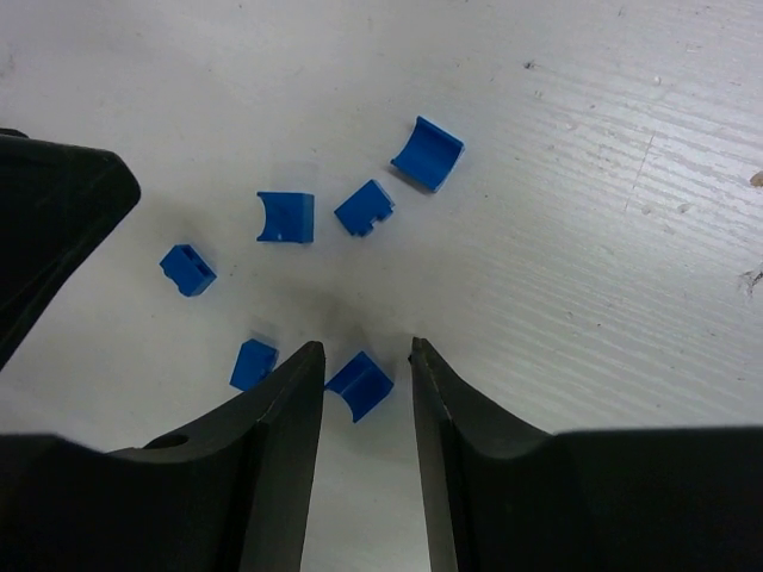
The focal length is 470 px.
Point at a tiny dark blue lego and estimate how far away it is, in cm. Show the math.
Position in the image: (184, 267)
Edges: (169, 250), (203, 290)
Size in pixels = √((203 − 169)² + (290 − 250)²) = 52 px
Physical size ≈ 1.8 cm
Depth = focal length × physical size ÷ size in pixels = 470 × 1.8 ÷ 52 = 16.3 cm
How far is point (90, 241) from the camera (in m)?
0.099
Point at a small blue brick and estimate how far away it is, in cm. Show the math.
Position in the image: (290, 211)
Edges: (286, 193), (286, 242)
Size in pixels = 242 − 193 = 49 px
Physical size ≈ 1.6 cm
Depth = focal length × physical size ÷ size in pixels = 470 × 1.6 ÷ 49 = 15.3 cm
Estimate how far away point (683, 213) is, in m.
0.132
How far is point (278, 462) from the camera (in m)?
0.088
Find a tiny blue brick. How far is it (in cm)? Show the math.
Position in the image: (361, 384)
Edges: (342, 369), (376, 405)
Size in pixels = √((376 − 342)² + (405 − 369)²) = 50 px
Physical size ≈ 1.6 cm
Depth = focal length × physical size ÷ size in pixels = 470 × 1.6 ÷ 50 = 15.0 cm
